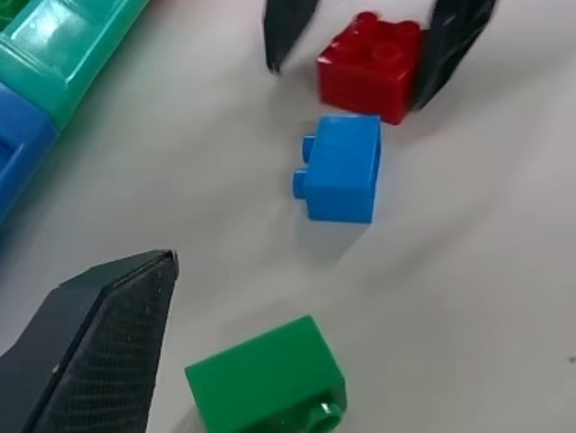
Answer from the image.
Prompt: Any idea how far the small green studded plastic brick near [264, 390] is from pixel [45, 88]?
A: 6.2 cm
B: 11.8 cm
Response: B

Prompt: how far between pixel [132, 430] and pixel [153, 229]
A: 11.7 cm
B: 17.9 cm
Response: A

Prompt: Let me know the depth of pixel [235, 16].
A: 11.4 cm
B: 7.4 cm
C: 17.6 cm
D: 27.1 cm
Response: D

Prompt: How far is pixel [153, 229] from me, looking through this camera?
A: 9.8 cm
B: 19.4 cm
Response: B

